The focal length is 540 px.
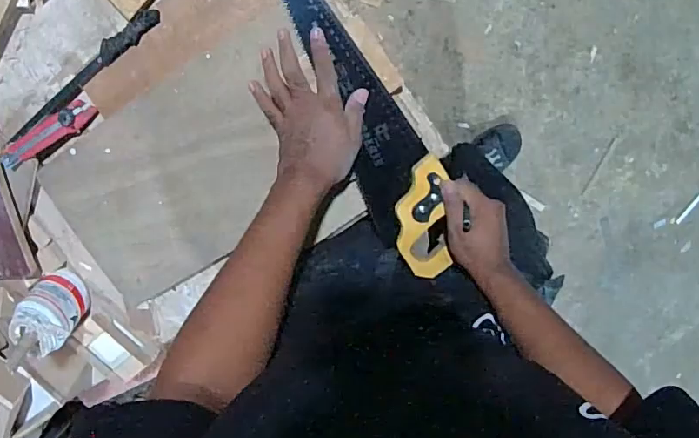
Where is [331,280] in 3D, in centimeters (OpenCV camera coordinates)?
(-2.0, 6.8, 58.6)

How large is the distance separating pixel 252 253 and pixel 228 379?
0.127m

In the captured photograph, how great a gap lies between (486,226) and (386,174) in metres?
0.133

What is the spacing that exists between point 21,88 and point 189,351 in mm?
442

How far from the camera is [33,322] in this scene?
1.954ft

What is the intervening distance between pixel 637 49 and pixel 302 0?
1158 millimetres

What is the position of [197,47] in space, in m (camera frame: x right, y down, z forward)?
(-0.179, -0.196, 0.585)

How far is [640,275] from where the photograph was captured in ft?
5.291

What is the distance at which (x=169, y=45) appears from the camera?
0.584m

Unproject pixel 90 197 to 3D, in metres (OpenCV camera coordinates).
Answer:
(-0.335, -0.017, 0.638)

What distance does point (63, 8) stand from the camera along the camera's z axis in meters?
0.562

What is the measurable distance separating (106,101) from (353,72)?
31.2 centimetres

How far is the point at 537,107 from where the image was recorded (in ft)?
4.424

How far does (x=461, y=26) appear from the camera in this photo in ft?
4.158

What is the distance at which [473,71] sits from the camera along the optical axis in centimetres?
132.3

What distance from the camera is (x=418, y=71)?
1345 millimetres

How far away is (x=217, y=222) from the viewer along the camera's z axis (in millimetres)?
659

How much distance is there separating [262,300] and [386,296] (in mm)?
140
